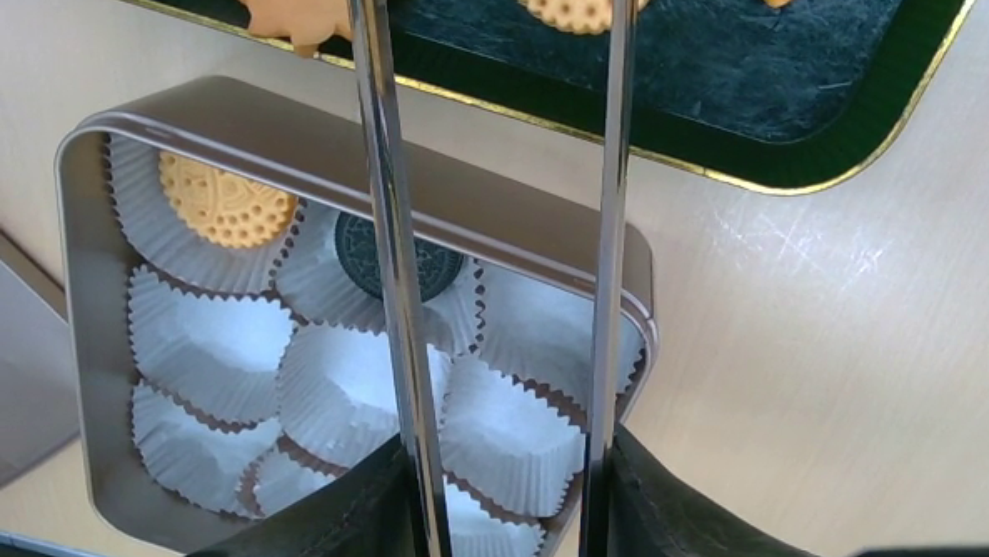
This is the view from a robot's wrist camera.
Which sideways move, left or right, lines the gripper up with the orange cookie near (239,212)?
left
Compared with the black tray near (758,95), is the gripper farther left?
yep
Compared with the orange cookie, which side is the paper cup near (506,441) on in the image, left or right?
right
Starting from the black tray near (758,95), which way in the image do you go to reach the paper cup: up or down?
down
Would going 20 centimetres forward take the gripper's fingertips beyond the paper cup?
yep
